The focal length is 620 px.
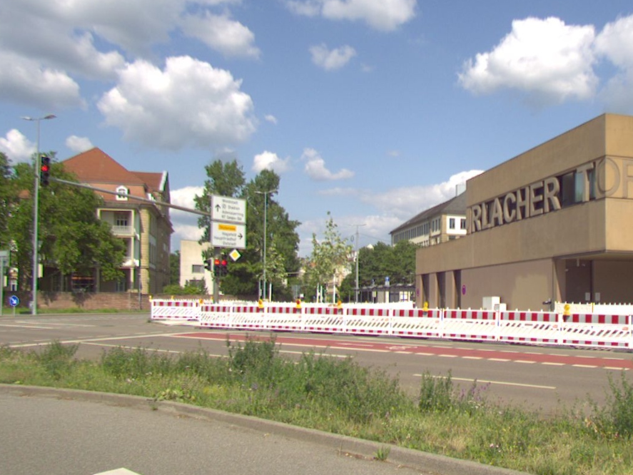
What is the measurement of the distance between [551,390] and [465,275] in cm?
2342

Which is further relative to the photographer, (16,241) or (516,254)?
(16,241)

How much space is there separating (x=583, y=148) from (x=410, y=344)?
9.67 metres

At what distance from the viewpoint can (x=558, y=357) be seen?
1431 centimetres

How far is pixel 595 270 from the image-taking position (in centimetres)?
2374

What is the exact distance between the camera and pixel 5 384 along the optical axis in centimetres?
1037

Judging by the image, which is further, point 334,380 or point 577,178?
point 577,178

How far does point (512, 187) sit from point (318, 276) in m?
17.3

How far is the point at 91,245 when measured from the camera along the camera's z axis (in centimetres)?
8430

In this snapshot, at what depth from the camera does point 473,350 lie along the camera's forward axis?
17.1 m

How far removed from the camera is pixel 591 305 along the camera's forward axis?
23683mm

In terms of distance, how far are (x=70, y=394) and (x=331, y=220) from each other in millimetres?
25427

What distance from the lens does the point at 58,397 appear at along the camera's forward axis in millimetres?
9252

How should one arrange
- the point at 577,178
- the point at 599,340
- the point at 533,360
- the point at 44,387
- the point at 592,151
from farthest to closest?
the point at 577,178
the point at 592,151
the point at 599,340
the point at 533,360
the point at 44,387

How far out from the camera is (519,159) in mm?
26850

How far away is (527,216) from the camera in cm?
2587

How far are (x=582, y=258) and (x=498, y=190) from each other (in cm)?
736

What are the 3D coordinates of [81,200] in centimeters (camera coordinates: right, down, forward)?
(-2852, -425, 8373)

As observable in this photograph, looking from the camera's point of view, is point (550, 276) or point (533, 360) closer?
point (533, 360)

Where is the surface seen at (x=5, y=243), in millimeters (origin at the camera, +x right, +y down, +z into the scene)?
(-35147, 960, 79163)

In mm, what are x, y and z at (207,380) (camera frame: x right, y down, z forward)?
(-1653, 2160, 9963)

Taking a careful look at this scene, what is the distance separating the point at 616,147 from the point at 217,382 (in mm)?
16926

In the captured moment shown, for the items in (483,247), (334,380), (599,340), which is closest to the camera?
(334,380)
